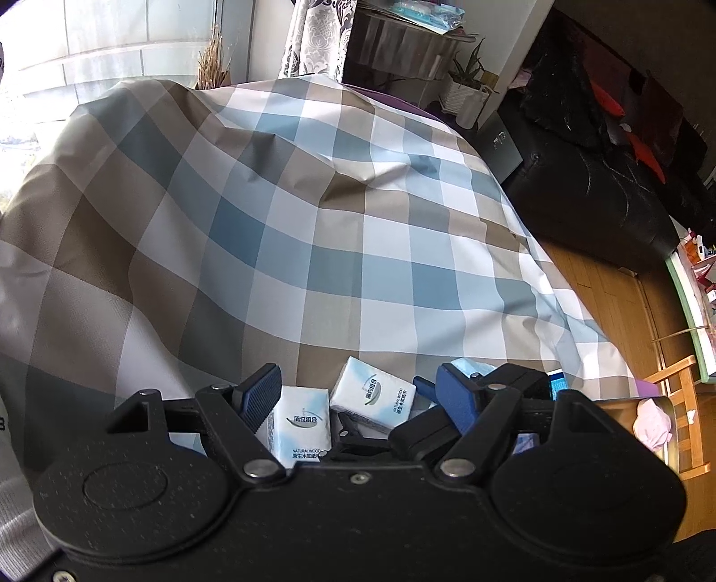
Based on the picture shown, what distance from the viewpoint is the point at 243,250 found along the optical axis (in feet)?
1.071

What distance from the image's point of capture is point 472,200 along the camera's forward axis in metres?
0.514

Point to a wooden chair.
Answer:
(679, 399)

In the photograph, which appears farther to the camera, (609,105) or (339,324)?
(609,105)

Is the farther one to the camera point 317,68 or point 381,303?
point 317,68

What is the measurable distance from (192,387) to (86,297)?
0.342ft

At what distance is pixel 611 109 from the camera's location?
107.6cm

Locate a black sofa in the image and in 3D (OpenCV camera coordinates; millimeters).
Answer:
[595, 197], at (788, -315, 885)

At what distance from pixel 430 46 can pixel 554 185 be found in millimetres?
559

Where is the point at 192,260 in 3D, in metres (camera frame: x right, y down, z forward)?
(-0.142, -0.027, 0.256)

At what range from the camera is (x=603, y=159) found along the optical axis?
3.305 feet

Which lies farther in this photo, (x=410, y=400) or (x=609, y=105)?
(x=609, y=105)

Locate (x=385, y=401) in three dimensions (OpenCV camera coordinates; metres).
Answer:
(0.023, 0.101, 0.296)

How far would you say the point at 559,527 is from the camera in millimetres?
38

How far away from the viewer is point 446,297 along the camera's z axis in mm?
403

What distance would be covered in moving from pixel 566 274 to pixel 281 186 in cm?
112.4

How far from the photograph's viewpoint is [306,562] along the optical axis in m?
0.037

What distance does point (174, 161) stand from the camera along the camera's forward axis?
264 millimetres

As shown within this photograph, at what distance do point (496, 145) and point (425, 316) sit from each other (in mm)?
876
